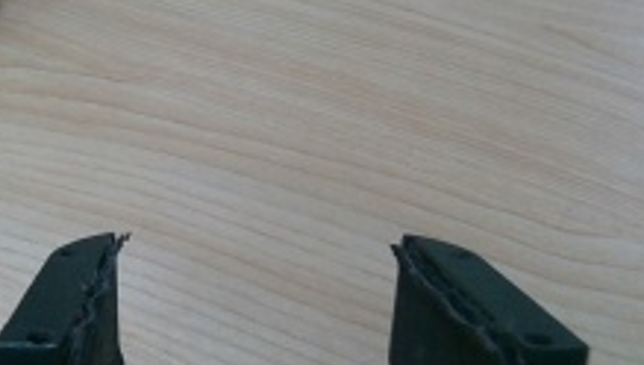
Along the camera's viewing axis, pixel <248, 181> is 20.0 centimetres out.
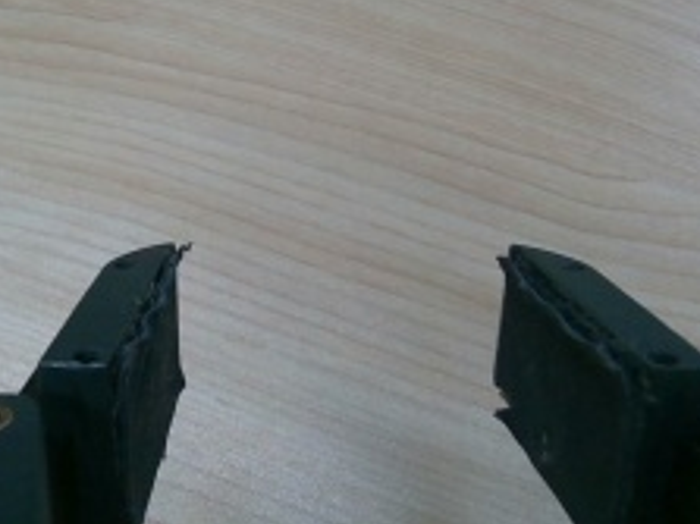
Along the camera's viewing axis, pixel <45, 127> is 18.2 centimetres out.
